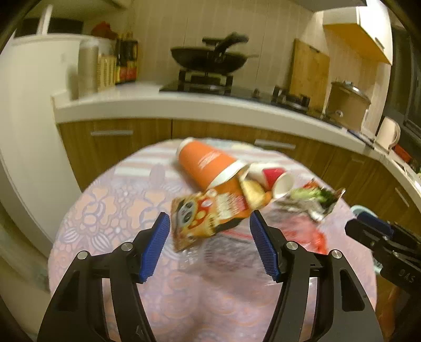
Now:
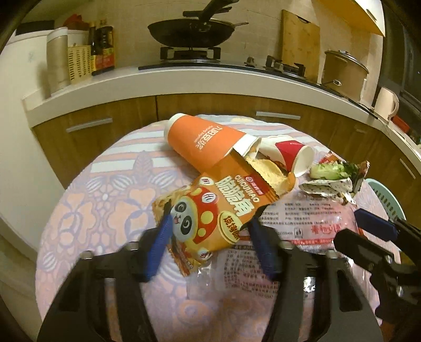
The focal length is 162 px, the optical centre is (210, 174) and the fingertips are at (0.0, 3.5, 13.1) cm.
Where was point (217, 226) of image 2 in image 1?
[205, 219]
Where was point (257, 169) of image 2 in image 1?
[244, 188]
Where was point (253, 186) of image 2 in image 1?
[240, 202]
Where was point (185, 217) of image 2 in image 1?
[188, 212]
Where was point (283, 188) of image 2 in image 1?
[261, 204]
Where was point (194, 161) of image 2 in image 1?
[196, 177]
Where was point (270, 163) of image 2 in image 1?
[255, 185]
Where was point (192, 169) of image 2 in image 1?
[194, 183]
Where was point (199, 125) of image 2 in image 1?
[203, 150]
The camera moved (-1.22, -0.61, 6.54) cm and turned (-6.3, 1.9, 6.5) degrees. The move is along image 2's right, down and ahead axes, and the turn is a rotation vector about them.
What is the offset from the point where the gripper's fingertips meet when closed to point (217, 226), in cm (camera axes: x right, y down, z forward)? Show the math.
Same point in image 1: (205, 219)
Lens distortion: small
Corrected for the turn = (205, 219) rotated by (6.3, -1.9, -6.5) degrees = (204, 201)
Shift in y = 201 - 226 = -25 px
Pixels from centre = 201 - 174 = 27 px
Depth = (focal length × move down - pixels from centre × move ahead) / shift = (162 × (-0.61) - 27 × 6.54) / (-25) = (-98.82 - 176.58) / (-25) = -275.4 / (-25) = 11.0 cm
Right of the camera ≈ 0.5 cm
Down from the camera ≈ 3.7 cm
Offset = (right, down, depth) - fingertips = (0.5, 3.7, 11.0) - (0.0, 3.5, 13.1) = (0.5, 0.2, -2.1) cm
Between the fingers? yes
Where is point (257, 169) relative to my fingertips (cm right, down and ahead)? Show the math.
Same point in image 1: (244, 188)
Lens distortion: too large to triangulate
Estimated depth ≈ 19.4 cm
Right of the camera ≈ 5.9 cm
Down from the camera ≈ -0.7 cm
Offset = (right, down, depth) - fingertips = (5.9, -0.7, 19.4) - (0.0, 3.5, 13.1) = (5.9, -4.2, 6.3) cm
Between the fingers? no
